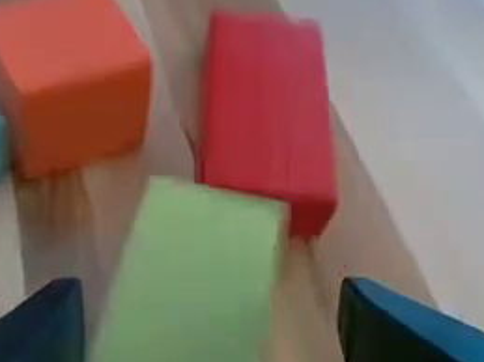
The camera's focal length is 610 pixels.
<question>Starting a slow upward pan at the bottom of the picture, which would a viewer see before the other: the orange cube at column 64, row 73 or the light green bar at column 178, row 336?
[A] the orange cube [B] the light green bar</question>
<answer>[B]</answer>
<question>Dragging the orange cube at column 64, row 73 to the right in the image: toward the centre or away from the centre?
[A] away from the centre [B] toward the centre</question>
<answer>[B]</answer>
<question>If the red bar at column 268, row 114 and the light green bar at column 178, row 336 swapped places, would the red bar at column 268, row 114 end up farther right in the picture?
[A] yes [B] no</question>
<answer>[B]</answer>
<question>From the camera's view, which of the two is not the rightmost: the orange cube at column 64, row 73 or the red bar at column 268, row 114?
[A] the red bar [B] the orange cube</question>
<answer>[B]</answer>
